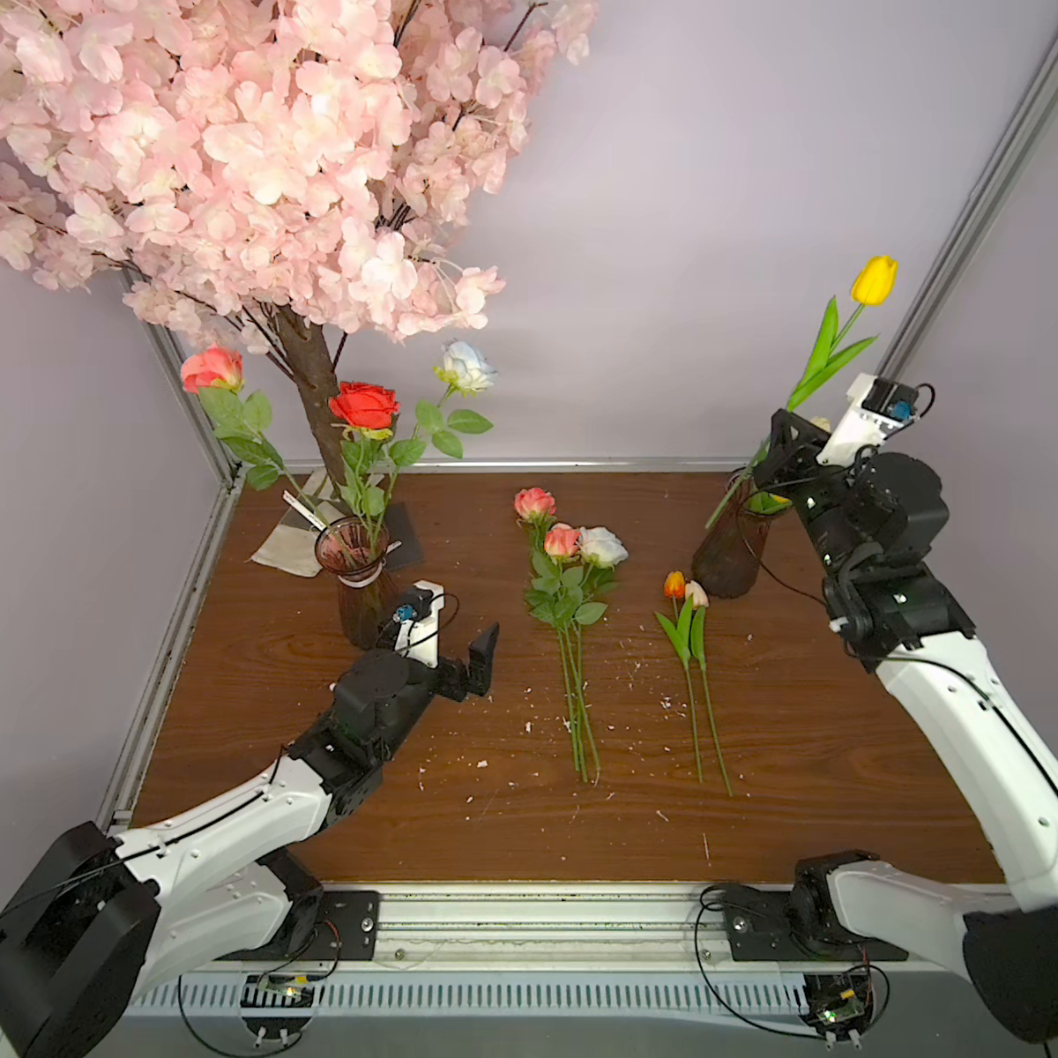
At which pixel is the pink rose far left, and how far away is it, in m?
(540, 600), 1.025 m
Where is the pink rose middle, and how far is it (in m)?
(562, 542), 1.055 m
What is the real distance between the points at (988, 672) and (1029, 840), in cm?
11.9
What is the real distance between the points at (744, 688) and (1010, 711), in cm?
49.2
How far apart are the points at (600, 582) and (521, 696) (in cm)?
23.8
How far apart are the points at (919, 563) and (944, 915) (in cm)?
27.4
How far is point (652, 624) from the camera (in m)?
1.013
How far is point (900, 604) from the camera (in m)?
0.515
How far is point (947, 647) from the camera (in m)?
0.491
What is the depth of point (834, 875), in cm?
63.7
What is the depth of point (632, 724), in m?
0.907
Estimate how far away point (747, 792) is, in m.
0.845
